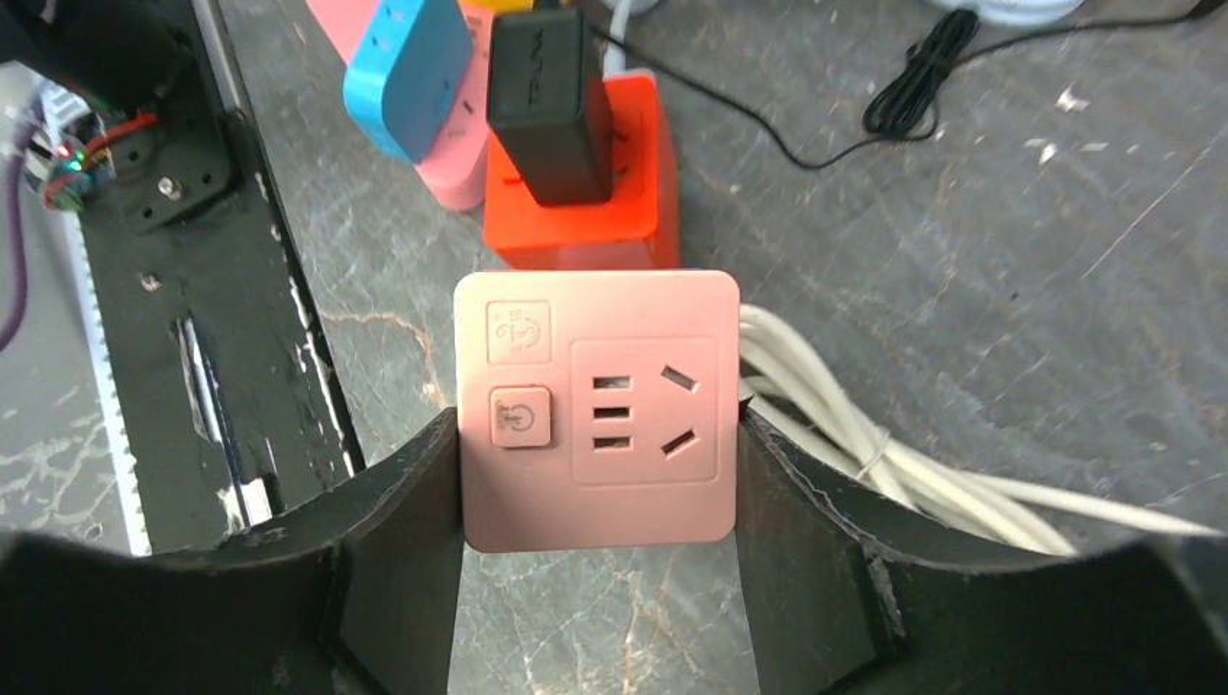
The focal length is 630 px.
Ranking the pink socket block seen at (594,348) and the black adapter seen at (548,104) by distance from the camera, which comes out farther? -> the black adapter
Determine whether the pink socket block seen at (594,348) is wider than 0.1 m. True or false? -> false
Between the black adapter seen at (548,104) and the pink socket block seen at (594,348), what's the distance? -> I get 7.0 cm.
